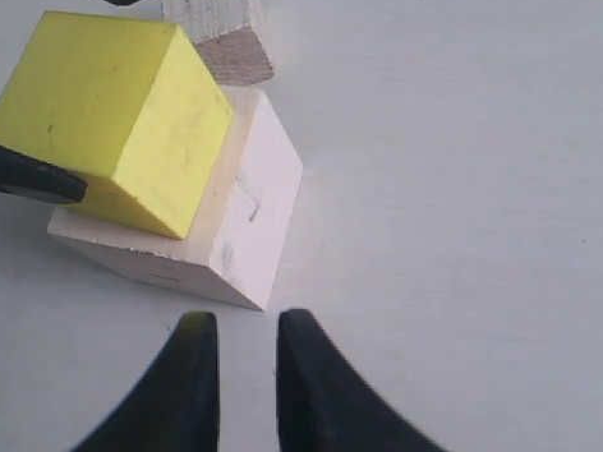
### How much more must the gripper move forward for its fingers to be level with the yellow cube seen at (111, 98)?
~109 mm.

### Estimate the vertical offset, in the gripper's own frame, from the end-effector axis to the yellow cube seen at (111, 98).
Up 26 mm.

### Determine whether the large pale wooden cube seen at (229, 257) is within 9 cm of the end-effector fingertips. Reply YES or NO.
NO.

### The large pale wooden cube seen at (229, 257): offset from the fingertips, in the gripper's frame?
Left 4 mm, down 47 mm, forward 133 mm.

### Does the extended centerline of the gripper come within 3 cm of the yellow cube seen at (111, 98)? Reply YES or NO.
NO.

